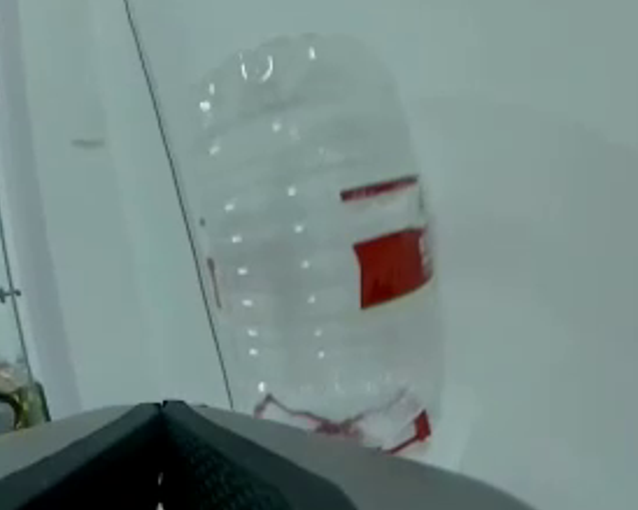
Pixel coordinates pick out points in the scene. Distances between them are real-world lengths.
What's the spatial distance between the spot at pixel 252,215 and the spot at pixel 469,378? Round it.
Best guess: 39 cm.

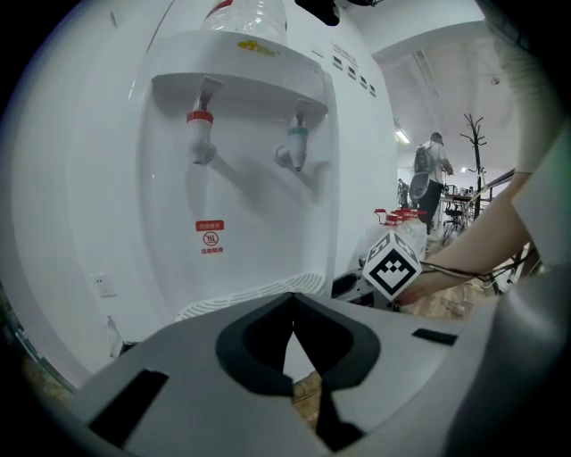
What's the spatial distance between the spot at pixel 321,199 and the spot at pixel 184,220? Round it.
Best guess: 20 cm.

